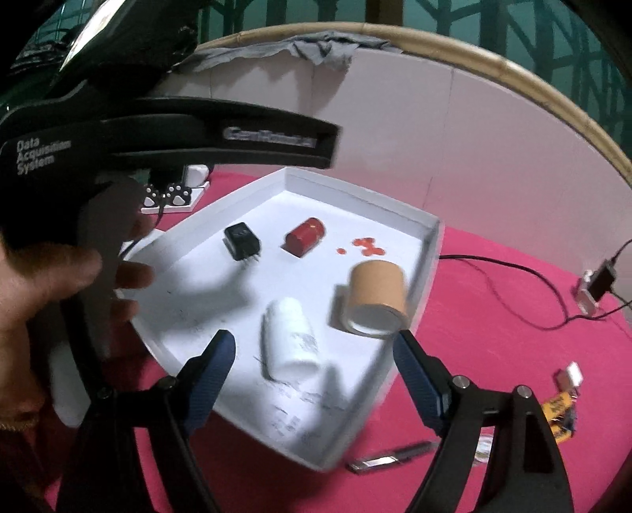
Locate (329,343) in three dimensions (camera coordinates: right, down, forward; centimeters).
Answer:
(1.3, 6.4, 19.4)

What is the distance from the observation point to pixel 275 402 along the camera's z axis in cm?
15.5

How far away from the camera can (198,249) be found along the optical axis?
0.880ft

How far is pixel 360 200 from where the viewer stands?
32.9cm

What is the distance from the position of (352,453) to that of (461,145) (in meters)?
0.381

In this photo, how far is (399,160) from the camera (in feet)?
1.054

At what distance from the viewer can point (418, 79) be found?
0.233 meters

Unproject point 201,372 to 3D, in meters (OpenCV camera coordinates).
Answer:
(-0.043, 0.040, 0.079)

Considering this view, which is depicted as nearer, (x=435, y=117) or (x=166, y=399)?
(x=166, y=399)

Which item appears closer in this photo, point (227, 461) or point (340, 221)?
point (227, 461)

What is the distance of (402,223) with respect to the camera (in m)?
0.311

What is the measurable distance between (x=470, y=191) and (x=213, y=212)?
369 mm

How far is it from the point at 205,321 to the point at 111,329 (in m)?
0.116

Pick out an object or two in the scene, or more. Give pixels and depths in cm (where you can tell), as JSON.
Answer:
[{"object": "black plug adapter", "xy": [242, 240], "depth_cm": 25.2}, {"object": "white plastic bottle", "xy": [290, 341], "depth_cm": 15.5}, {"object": "yellow lighter", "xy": [558, 408]}, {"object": "red cylindrical tin", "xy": [305, 236], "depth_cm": 25.7}, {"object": "tan cardboard roll", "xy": [377, 297], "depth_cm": 17.1}, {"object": "shallow white cardboard tray", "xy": [428, 240]}]

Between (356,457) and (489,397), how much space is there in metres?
0.116

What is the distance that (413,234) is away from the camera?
0.310m

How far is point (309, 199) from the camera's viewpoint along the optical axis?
0.367 meters

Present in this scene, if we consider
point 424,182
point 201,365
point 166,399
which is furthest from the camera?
point 424,182
